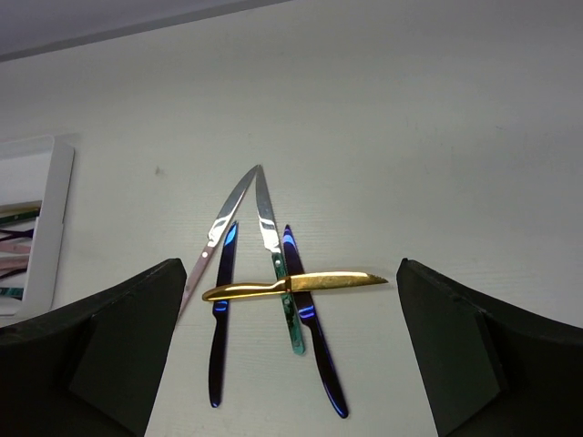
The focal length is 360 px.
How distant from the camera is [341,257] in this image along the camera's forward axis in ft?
1.330

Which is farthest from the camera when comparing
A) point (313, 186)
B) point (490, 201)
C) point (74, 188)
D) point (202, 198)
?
point (74, 188)

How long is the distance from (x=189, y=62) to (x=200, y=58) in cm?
2.0

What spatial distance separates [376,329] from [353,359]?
39 mm

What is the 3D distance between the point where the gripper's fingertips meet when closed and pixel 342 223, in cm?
27.4

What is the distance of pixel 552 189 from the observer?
1.198ft

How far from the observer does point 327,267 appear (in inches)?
16.01

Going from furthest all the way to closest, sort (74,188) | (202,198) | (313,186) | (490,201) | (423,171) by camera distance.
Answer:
(74,188), (202,198), (313,186), (423,171), (490,201)

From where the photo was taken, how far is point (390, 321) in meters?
0.374

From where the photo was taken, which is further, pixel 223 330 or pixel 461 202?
pixel 223 330

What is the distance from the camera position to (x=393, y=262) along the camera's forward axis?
1.275 ft

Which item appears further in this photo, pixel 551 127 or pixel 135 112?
pixel 135 112

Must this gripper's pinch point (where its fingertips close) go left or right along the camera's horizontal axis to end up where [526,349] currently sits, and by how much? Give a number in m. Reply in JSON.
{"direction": "right", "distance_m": 0.044}

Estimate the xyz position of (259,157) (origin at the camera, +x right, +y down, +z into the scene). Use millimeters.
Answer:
(-38, -78, 467)

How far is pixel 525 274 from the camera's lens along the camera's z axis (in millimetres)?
352

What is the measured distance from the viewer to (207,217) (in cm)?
46.4

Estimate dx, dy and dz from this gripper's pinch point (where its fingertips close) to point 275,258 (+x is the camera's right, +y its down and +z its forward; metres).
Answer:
(-0.015, 0.027, 0.272)

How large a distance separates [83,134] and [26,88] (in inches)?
7.25

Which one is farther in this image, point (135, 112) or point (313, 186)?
point (135, 112)

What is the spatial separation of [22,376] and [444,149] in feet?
1.389

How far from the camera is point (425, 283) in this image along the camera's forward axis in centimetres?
11.7

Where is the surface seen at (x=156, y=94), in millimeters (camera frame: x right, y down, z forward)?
(-201, -188, 544)

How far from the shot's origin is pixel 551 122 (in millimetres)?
383

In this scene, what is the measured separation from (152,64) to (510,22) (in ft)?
1.641

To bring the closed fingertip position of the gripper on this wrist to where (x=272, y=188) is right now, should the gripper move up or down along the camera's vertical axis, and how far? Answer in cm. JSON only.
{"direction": "up", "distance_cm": 5.7}

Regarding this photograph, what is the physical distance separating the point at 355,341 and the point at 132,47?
56.5 centimetres

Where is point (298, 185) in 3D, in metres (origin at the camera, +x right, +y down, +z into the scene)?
(0.012, -0.039, 0.442)
